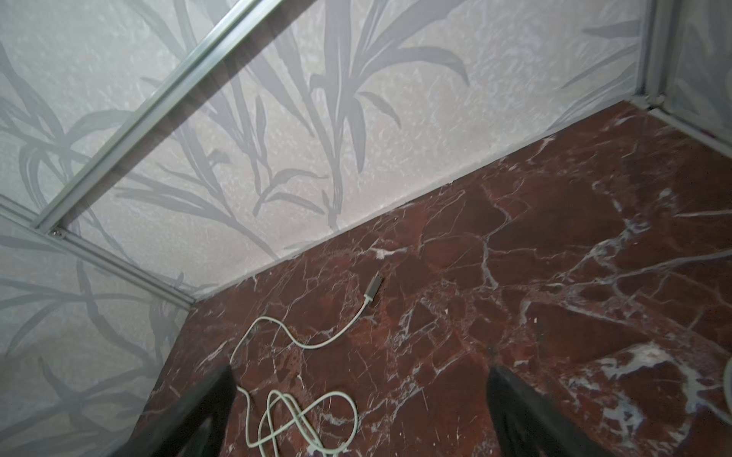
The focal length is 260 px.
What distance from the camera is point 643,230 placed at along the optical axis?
0.29 metres

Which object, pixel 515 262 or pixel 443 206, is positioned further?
pixel 443 206

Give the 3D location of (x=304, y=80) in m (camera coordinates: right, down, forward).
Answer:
(-0.087, -0.234, 0.430)

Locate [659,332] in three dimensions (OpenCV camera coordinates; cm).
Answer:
(28.2, 8.8, 23.9)

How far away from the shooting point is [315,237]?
66.3cm

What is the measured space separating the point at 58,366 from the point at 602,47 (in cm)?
120.9

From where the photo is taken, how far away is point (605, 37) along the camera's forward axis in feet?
1.25

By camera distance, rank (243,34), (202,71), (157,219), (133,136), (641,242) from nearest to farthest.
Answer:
1. (641,242)
2. (243,34)
3. (202,71)
4. (133,136)
5. (157,219)

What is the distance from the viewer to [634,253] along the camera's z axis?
0.28 m

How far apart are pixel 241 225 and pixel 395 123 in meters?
0.44

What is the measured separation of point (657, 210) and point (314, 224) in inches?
22.28

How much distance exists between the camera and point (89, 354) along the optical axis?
0.64 metres

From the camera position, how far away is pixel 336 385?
15.21 inches

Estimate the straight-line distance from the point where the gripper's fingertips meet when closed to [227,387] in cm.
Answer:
4.4

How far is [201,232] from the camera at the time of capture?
2.190 ft

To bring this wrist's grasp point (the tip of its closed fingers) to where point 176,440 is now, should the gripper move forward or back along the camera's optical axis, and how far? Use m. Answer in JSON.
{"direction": "back", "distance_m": 0.029}

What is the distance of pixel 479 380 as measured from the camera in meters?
0.29

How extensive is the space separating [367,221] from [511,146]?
30.9 cm

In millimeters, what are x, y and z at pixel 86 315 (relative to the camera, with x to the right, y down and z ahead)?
(-690, 204, 657)

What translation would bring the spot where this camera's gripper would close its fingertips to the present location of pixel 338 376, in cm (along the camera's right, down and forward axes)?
(-2.6, 15.8, 29.9)

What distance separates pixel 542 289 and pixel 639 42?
38.8 centimetres

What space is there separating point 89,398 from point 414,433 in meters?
0.79

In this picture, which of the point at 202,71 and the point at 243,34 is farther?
the point at 202,71

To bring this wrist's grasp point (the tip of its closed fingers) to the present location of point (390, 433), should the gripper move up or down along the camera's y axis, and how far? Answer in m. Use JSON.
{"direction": "down", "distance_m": 0.179}

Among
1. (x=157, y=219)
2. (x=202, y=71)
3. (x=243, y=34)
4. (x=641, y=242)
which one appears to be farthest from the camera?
(x=157, y=219)

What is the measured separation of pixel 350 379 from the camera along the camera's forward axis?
37.9 cm

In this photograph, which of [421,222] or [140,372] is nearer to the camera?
[421,222]
